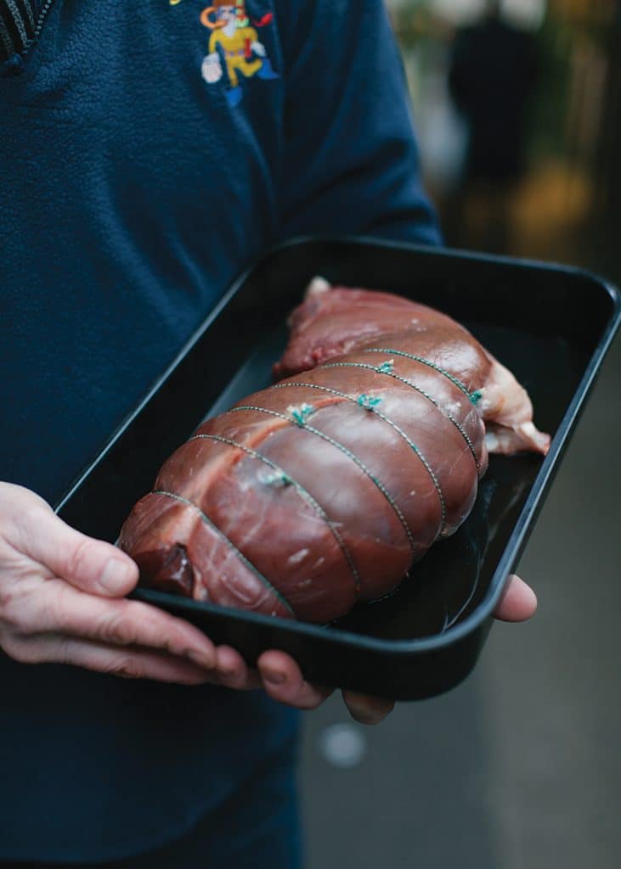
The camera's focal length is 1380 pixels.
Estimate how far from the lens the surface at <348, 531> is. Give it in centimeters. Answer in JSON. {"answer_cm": 73}
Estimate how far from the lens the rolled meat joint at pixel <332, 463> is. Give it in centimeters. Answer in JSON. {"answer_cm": 74}
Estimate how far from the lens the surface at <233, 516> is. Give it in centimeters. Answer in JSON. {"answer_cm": 73}
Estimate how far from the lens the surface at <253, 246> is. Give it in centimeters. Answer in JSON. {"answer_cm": 99}
